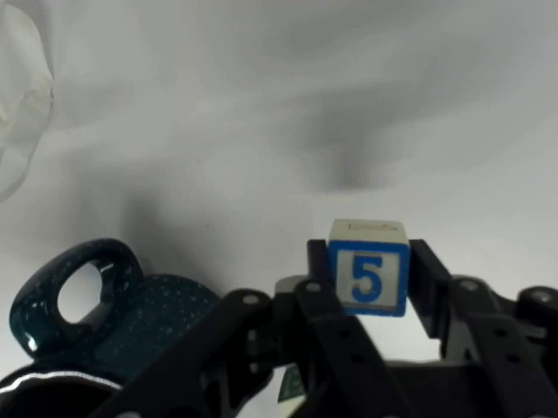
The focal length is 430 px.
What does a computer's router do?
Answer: A router passes data between networks, such as a home network and the internet.
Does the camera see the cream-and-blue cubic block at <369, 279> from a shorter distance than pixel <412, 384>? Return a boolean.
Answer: False
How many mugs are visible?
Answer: There is one mug visible.
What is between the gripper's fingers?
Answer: A small block with a number on it is between the gripper's fingers.
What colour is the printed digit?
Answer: The digit is blue.
